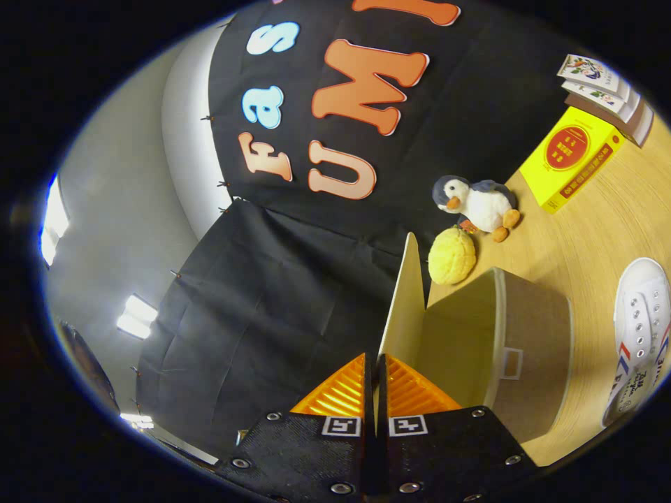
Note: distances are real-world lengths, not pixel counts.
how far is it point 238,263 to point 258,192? 49.1 cm
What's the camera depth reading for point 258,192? 127.6 cm
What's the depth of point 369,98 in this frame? 55.3 cm
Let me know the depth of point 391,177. 80.7 cm
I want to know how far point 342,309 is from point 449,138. 91.8 cm
